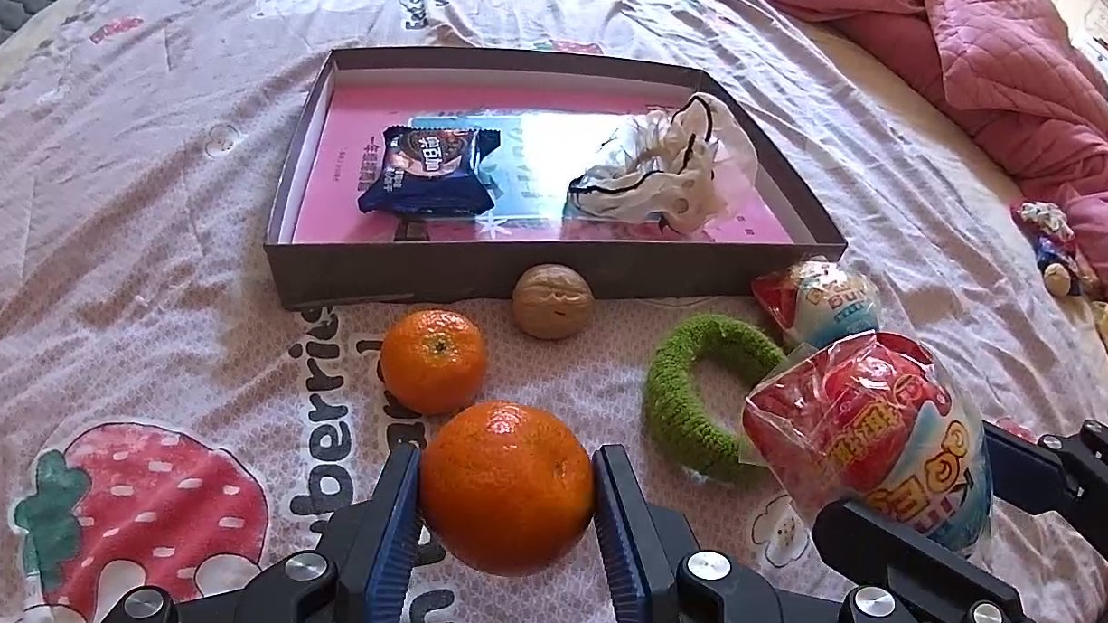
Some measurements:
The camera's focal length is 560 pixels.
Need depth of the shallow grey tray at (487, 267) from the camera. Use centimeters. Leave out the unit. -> 24.3
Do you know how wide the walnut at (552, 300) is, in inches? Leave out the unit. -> 1.4
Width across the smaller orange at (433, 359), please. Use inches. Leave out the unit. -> 1.6
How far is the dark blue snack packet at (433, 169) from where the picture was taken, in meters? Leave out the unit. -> 0.276
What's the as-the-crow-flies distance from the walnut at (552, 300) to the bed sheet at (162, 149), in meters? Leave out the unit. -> 0.276
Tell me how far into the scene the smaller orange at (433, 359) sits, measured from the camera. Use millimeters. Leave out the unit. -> 199
